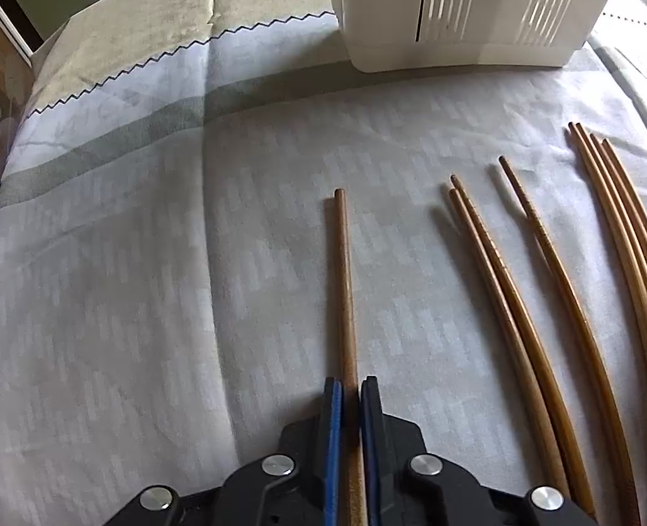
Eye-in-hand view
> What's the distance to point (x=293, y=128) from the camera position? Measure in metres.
0.17 m
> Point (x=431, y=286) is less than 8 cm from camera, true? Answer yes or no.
no
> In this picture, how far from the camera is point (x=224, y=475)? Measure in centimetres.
12 cm
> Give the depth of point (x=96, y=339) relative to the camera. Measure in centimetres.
14 cm
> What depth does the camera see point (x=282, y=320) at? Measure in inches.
5 in
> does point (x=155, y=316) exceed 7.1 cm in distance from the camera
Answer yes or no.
yes
